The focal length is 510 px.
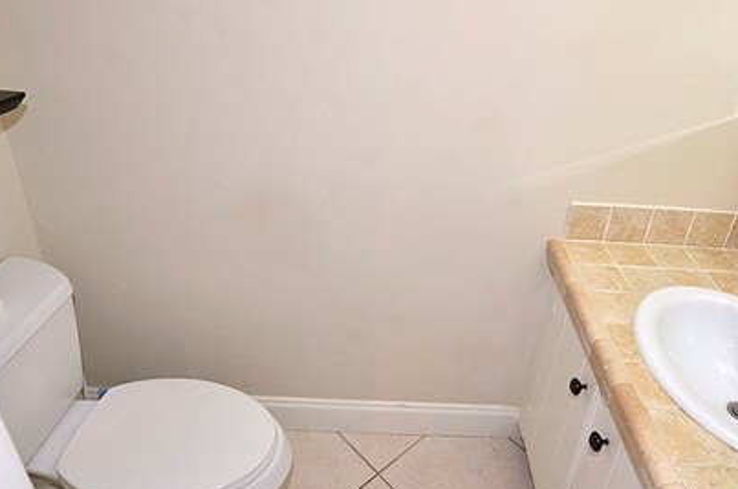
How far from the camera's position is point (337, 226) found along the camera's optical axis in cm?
143

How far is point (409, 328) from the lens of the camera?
5.24ft

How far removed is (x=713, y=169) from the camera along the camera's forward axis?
1.26 meters

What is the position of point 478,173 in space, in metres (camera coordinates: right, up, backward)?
(0.29, 0.19, -1.31)

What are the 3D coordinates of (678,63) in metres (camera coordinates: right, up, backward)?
(0.74, 0.43, -1.12)

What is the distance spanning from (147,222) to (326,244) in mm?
487

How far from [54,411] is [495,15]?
1424 millimetres

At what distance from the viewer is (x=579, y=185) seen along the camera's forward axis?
1.31 metres

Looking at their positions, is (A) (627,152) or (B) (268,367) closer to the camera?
(A) (627,152)

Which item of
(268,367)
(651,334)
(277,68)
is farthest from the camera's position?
(268,367)

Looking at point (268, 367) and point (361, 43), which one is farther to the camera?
point (268, 367)

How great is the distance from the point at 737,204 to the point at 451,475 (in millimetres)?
1186

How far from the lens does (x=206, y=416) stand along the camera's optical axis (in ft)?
4.52

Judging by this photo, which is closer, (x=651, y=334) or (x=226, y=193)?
(x=651, y=334)

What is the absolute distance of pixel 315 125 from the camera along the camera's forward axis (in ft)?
4.21

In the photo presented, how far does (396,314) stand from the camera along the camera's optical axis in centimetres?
157

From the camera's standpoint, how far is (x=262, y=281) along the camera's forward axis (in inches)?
60.7

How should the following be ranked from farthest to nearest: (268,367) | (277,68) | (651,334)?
1. (268,367)
2. (277,68)
3. (651,334)

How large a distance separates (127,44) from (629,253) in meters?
1.35

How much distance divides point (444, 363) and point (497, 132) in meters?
0.78

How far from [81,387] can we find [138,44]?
919mm

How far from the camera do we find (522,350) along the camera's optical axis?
161 cm

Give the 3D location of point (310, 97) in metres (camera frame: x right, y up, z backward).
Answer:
(-0.14, 0.36, -1.25)
